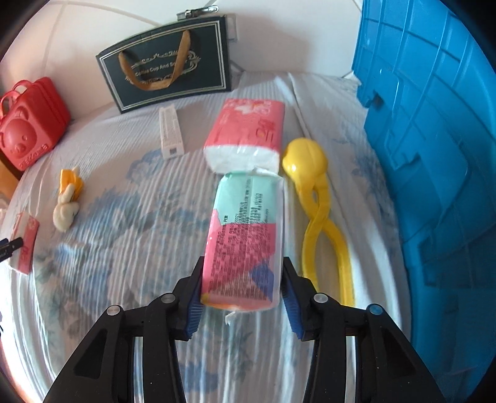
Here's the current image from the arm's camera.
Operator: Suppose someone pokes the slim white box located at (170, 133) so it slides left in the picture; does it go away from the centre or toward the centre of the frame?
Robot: away from the centre
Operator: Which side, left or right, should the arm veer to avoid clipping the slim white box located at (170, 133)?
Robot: right
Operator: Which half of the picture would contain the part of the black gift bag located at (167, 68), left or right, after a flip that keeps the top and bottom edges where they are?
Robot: right
